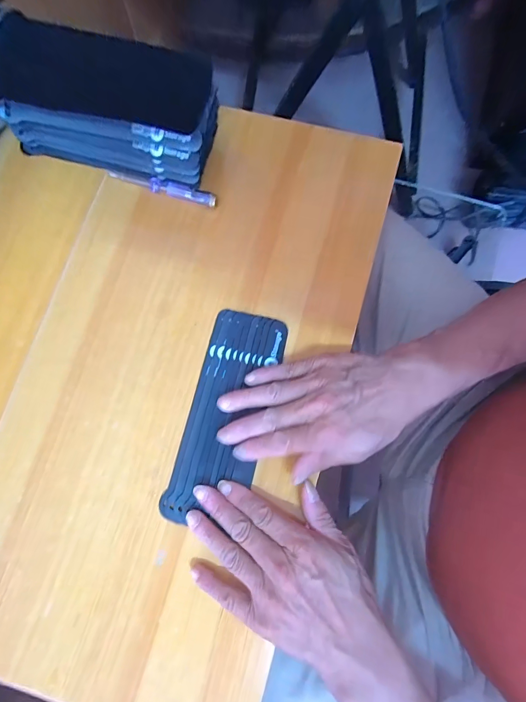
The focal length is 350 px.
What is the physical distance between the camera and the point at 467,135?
101.8 centimetres

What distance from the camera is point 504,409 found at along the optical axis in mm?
303

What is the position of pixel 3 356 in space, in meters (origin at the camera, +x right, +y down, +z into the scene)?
(-0.274, 0.009, 0.354)

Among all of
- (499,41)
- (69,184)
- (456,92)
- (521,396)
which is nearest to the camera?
(521,396)

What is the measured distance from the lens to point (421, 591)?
309 millimetres

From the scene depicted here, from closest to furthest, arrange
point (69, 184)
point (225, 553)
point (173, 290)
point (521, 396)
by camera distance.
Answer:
point (225, 553), point (521, 396), point (173, 290), point (69, 184)

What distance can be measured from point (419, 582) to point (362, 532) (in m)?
0.089

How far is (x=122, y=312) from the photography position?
13.75 inches

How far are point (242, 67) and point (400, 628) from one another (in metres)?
1.350

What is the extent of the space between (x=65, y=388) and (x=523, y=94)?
113.9 centimetres

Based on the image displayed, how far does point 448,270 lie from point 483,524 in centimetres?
29.5

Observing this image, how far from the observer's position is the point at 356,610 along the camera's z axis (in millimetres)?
234

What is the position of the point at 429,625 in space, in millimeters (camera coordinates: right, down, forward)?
(153, 256, 297)

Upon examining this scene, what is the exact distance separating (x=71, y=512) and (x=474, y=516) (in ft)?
1.144

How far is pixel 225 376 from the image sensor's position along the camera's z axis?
325mm

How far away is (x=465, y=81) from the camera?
0.937 meters

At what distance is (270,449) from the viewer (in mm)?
285

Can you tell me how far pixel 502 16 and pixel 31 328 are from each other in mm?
1068

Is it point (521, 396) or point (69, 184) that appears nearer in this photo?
point (521, 396)

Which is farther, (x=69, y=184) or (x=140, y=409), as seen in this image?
(x=69, y=184)

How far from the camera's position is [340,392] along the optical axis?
28.2cm

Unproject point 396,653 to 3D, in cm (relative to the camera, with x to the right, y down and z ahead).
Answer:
(9.5, 21.8, 22.6)
